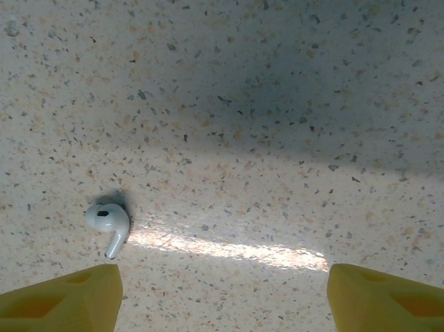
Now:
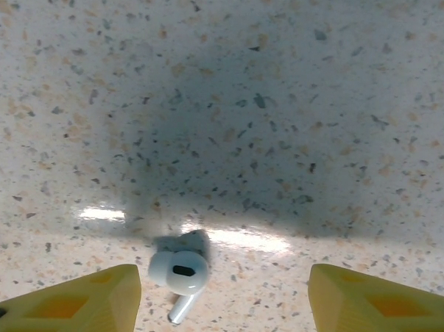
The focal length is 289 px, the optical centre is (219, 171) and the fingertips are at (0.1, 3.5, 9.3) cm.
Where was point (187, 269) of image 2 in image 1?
[104, 212]
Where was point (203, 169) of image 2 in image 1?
[115, 145]
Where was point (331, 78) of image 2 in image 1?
[184, 74]
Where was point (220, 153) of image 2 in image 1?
[123, 132]
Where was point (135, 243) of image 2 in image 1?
[81, 201]
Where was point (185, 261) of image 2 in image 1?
[105, 208]
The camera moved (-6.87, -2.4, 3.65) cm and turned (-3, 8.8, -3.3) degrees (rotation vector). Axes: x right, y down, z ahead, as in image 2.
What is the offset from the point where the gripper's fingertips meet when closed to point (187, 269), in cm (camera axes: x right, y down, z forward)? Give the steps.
In image 1: (104, 212)
Lens distortion: small
Without the rotation = (104, 212) rotated by (3, -8.8, 3.3) degrees = (48, 191)
Shift in x = 48 - 187 = -139 px
Pixels from centre = 48 - 219 = -171 px
Depth = (focal length * move right - pixels from centre * move ahead) / shift = (289 * (-6.87) - (-171) * 3.65) / (-139) = (-1985.43 - (-624.15)) / (-139) = -1361.28 / (-139) = 9.8 cm
Right of the camera = (x - centre x) * depth / focal length = (187 - 219) * 9.8 / 289 = -1.1 cm
Down from the camera = (y - centre y) * depth / focal length = (269 - 171) * 9.8 / 289 = 3.3 cm
From the fingertips = (right, down, depth) - fingertips = (-1.1, 3.3, 9.8) - (0.1, 3.5, 9.3) = (-1.2, -0.2, 0.5) cm
Is that point where the fingertips would close? maybe
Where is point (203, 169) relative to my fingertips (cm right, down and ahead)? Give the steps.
In image 1: (115, 145)
Lens distortion: small
Without the rotation = (115, 145) rotated by (3, -8.8, 3.3) degrees = (63, 119)
Shift in x = 63 - 203 = -140 px
Pixels from centre = 63 - 219 = -156 px
Depth = (focal length * move right - pixels from centre * move ahead) / shift = (289 * (-6.87) - (-156) * 3.65) / (-140) = (-1985.43 - (-569.4)) / (-140) = -1416.03 / (-140) = 10.1 cm
Right of the camera = (x - centre x) * depth / focal length = (203 - 219) * 10.1 / 289 = -0.6 cm
Down from the camera = (y - centre y) * depth / focal length = (169 - 171) * 10.1 / 289 = -0.1 cm
From the fingertips = (right, down, depth) - fingertips = (-0.6, -0.1, 10.1) - (0.1, 3.5, 9.3) = (-0.7, -3.6, 0.8) cm
Is that point where the fingertips would close? no
